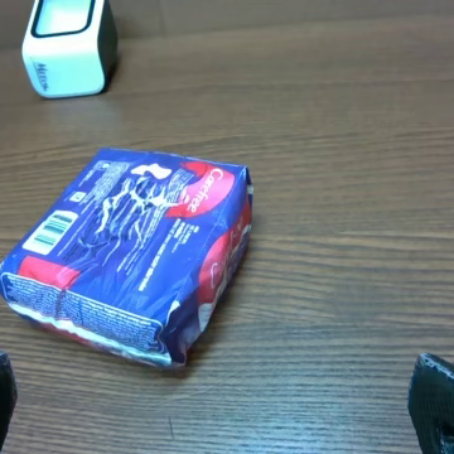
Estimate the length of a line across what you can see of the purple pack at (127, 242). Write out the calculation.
Actual size ≈ 12.9 cm
Opposite edges: (79, 339), (171, 155)
Size in pixels = √((171 - 79)² + (339 - 155)²) = 206 px
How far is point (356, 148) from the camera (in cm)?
35.0
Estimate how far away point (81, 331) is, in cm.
22.5
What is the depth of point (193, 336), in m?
0.222
